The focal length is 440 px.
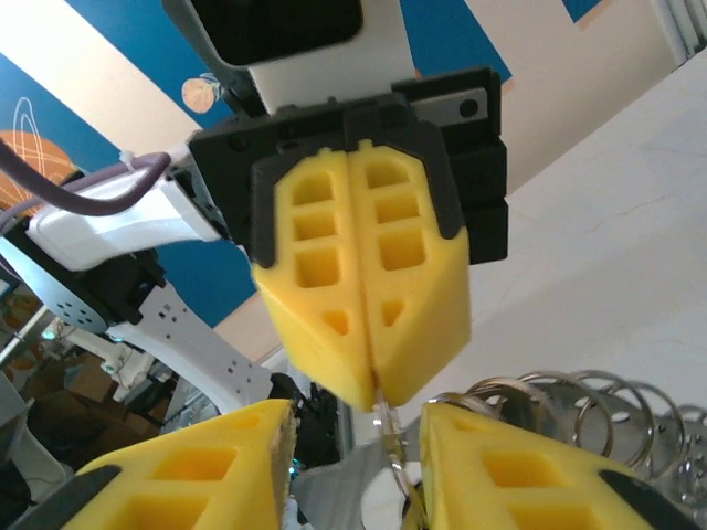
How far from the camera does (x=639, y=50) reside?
66.7 centimetres

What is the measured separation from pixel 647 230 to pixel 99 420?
3154 millimetres

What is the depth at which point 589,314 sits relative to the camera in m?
0.46

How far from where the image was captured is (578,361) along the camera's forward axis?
43.8 cm

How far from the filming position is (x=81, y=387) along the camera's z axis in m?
2.65

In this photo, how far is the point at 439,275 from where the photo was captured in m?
0.09

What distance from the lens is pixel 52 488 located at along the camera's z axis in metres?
2.49

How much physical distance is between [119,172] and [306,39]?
249mm

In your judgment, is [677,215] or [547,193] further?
[547,193]

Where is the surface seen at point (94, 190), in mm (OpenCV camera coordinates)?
(-189, -55, 317)

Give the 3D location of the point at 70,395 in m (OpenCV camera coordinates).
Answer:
(-1.722, 0.802, 2.632)

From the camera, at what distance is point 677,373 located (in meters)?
0.37

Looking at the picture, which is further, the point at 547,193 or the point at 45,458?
the point at 45,458

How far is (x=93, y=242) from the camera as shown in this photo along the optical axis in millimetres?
341

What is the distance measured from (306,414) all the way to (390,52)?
0.54 meters

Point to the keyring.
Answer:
[574, 403]

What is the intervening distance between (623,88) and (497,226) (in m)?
0.72

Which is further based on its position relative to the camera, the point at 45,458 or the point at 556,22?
the point at 45,458
